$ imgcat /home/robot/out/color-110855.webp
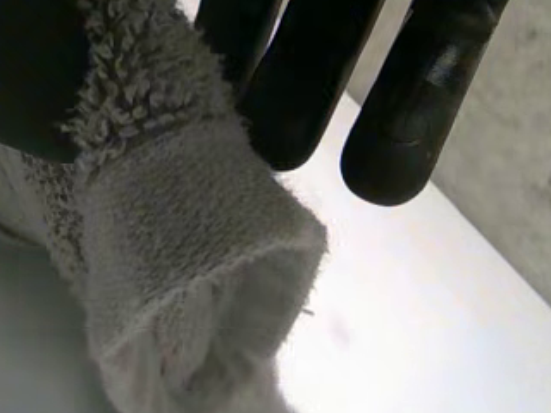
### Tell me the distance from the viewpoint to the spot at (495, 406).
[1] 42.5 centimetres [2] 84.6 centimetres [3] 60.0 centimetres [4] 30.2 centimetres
1

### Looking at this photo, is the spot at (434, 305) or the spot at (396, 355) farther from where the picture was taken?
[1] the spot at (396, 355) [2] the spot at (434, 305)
2

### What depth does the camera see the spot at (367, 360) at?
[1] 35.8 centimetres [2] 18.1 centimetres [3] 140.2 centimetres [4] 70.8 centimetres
1

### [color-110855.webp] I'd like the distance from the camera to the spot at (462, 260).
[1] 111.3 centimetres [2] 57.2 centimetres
2

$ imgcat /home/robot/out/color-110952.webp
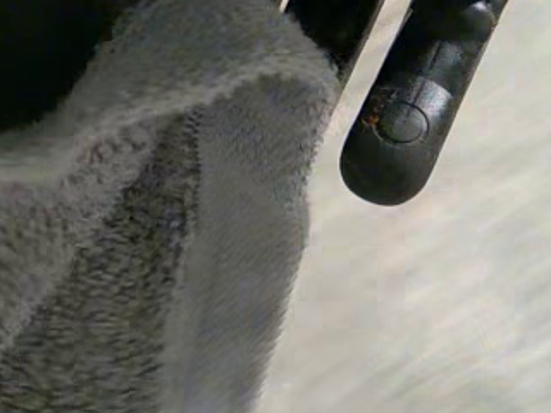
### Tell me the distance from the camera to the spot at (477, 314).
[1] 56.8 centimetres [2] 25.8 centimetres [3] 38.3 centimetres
1

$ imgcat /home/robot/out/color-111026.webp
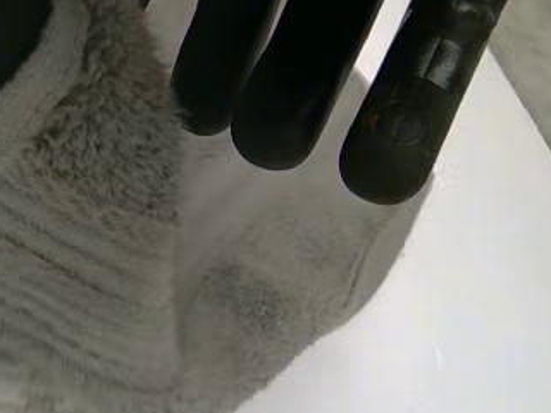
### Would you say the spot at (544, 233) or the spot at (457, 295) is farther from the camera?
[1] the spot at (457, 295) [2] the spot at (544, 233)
2

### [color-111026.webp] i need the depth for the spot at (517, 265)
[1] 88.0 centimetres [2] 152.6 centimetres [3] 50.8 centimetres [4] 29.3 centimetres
3

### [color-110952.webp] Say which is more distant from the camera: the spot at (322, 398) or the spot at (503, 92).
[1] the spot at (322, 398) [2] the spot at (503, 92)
2

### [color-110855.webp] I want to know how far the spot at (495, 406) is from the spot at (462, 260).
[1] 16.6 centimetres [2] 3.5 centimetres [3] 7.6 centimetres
1

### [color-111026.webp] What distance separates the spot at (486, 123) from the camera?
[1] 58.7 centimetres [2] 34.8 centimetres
1

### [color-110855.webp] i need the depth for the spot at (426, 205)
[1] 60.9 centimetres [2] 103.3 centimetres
1

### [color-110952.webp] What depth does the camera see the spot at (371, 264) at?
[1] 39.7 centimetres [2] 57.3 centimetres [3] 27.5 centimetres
2

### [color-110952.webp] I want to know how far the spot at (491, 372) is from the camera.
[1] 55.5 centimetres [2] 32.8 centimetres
1

